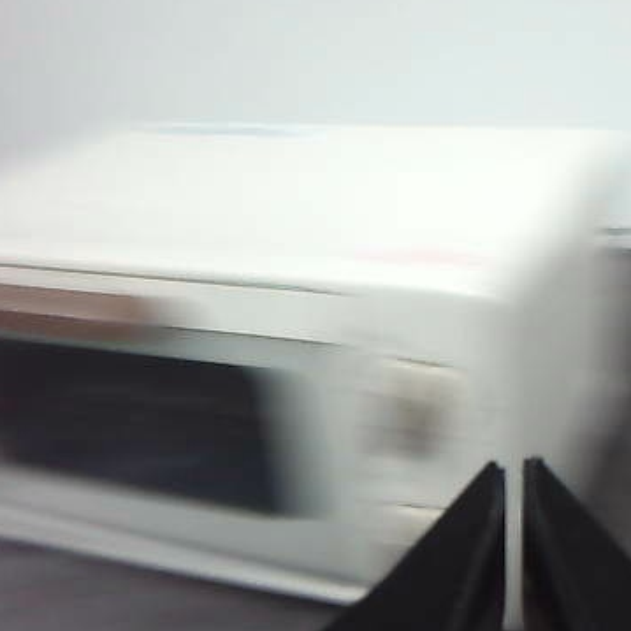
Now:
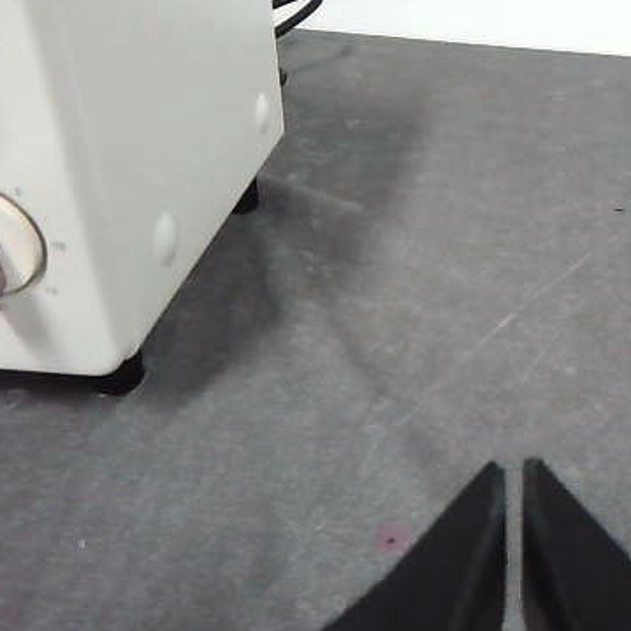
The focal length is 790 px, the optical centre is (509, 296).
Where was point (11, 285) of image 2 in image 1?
hidden
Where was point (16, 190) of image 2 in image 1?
hidden
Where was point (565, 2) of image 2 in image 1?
out of view
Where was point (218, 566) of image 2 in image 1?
out of view
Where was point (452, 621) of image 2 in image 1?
on the gripper
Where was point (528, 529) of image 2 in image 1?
on the gripper
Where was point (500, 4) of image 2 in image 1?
out of view
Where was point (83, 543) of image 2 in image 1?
out of view
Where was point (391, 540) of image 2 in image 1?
out of view
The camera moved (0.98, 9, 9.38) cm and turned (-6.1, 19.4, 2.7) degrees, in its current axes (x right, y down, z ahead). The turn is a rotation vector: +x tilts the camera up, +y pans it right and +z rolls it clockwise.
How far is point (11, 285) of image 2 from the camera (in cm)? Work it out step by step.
In image 1: hidden, so can't triangulate
Depth by eye ≈ 23.9 cm
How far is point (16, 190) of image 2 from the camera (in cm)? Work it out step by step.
In image 1: hidden, so can't triangulate
Depth by eye ≈ 22.4 cm
